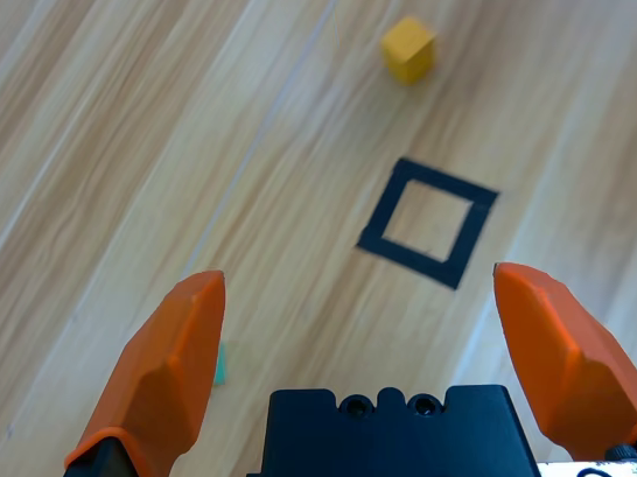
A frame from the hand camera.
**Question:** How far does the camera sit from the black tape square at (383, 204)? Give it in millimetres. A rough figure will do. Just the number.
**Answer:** 447

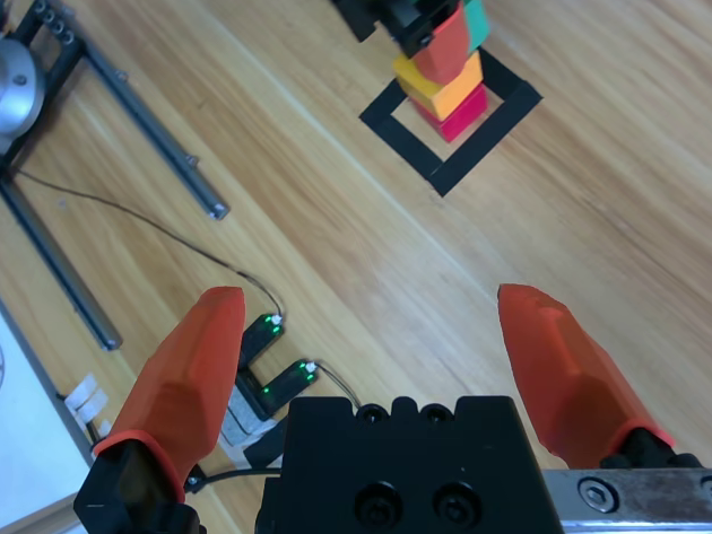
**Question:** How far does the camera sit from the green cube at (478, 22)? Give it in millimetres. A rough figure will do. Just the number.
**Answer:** 243

